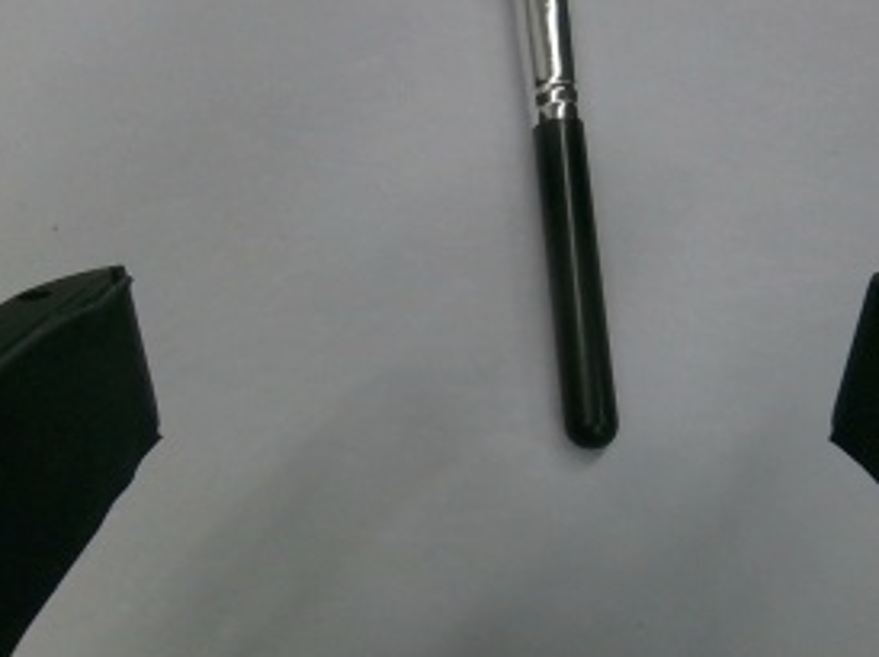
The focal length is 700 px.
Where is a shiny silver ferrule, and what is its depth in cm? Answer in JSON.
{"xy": [537, 11], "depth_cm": 17.4}
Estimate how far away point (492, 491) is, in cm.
15.6
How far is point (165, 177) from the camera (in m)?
0.166
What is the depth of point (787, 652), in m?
0.152
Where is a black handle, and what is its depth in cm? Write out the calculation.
Location: (563, 152)
Edge pixels: (557, 124), (593, 446)
Size in pixels = sqrt((593 - 557)**2 + (446 - 124)**2) = 324 px
Physical size ~ 7.5 cm
Distance from the camera = focal length * physical size / size in pixels = 700 * 7.5 / 324 = 16.2 cm
